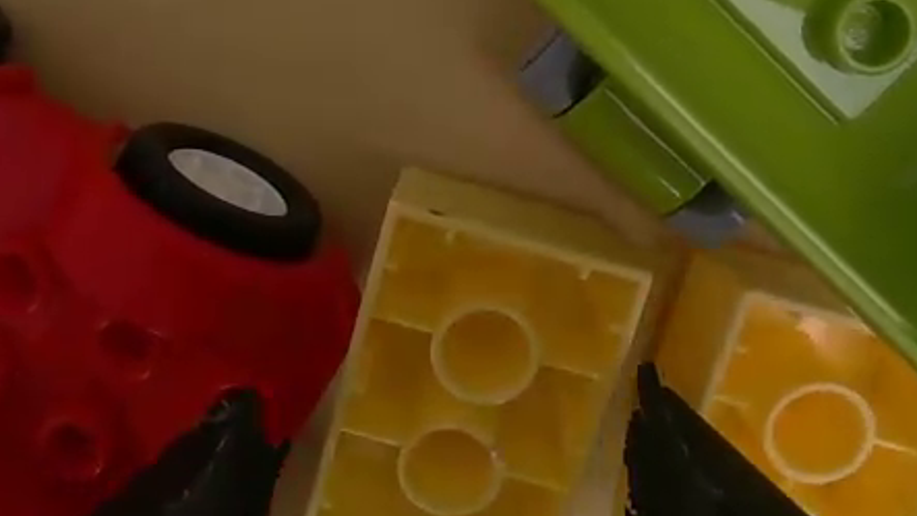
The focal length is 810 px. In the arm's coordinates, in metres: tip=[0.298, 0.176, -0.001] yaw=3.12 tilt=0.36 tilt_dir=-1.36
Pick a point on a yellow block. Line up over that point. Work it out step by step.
Yellow block: pixel (485, 361)
Going straight down, the gripper lands at: (446, 423)
Offset right in the image ≈ 0.004 m
Offset up in the image ≈ 0.007 m
Image right, in the arm's axes = (cos(yaw), sin(yaw)) = (cos(3.12), sin(3.12)) = (-1.000, 0.022)
Image up, in the arm's axes = (-sin(yaw), cos(yaw)) = (-0.022, -1.000)
Move = offset right · image right + offset up · image up = 0.004 · (-1.000, 0.022) + 0.007 · (-0.022, -1.000) = (-0.004, -0.007) m
Goal = tip + move = (0.298, 0.176) + (-0.004, -0.007) = (0.294, 0.169) m
Distance to move = √((-0.004)² + (-0.007)²) = 0.008 m
Lined up to begin with (within 0.02 m)? 0.008 < 0.02, so yes
